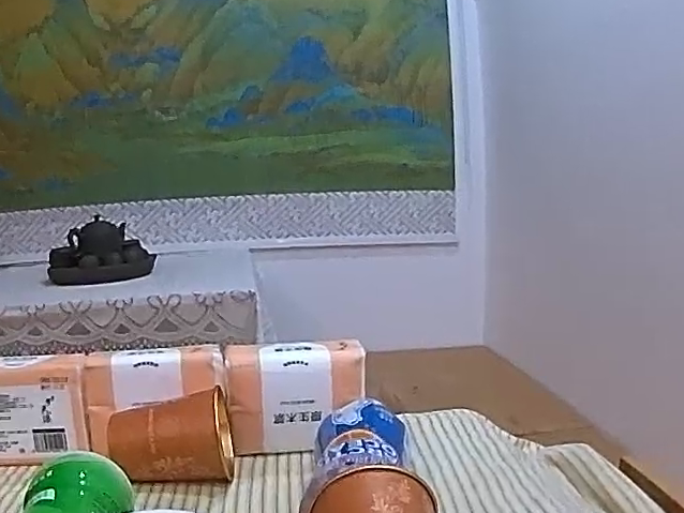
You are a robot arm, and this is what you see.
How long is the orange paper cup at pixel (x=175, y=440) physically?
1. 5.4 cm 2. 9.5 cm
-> 2. 9.5 cm
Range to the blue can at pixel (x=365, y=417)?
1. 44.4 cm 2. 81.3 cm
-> 1. 44.4 cm
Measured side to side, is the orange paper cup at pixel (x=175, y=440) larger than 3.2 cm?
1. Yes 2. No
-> 1. Yes
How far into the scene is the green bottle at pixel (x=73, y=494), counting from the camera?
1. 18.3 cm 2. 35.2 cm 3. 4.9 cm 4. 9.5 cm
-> 2. 35.2 cm
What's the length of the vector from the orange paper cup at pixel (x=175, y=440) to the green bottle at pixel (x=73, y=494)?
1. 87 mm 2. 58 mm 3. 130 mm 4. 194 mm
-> 3. 130 mm
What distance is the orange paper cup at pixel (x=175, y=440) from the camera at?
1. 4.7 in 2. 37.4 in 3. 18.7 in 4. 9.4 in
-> 3. 18.7 in
